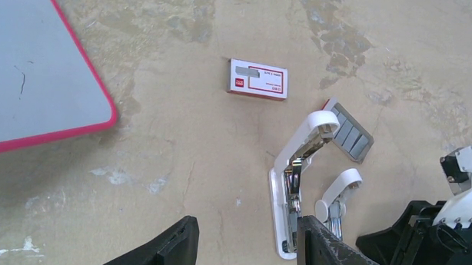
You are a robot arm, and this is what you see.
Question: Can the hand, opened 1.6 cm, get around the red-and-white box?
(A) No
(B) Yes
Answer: A

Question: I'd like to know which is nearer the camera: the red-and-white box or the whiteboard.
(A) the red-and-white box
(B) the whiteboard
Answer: B

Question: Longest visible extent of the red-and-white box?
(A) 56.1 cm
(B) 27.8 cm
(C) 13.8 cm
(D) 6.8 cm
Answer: D

